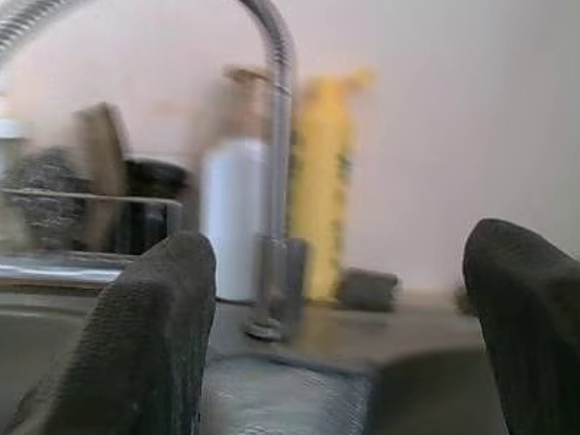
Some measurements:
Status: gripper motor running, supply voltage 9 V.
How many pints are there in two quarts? Four pints
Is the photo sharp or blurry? Blurry, as if from motion
Give me the range from the camera to the spot at pixel (574, 287). Answer in centimetres. Format: JSON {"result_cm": 7.2}
Identify the one closer to the camera: the yellow bottle near (328, 177) or the spot at pixel (396, 357). Format: JSON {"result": "spot at pixel (396, 357)"}
farther from camera: the spot at pixel (479, 308) or the spot near (279, 424)? Format: JSON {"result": "spot near (279, 424)"}
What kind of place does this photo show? A kitchen sink area
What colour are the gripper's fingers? Dark grey
The spot at pixel (106, 89) and the spot at pixel (299, 274): which is further from the camera? Format: JSON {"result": "spot at pixel (106, 89)"}
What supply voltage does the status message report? The reported supply voltage is 9 V.
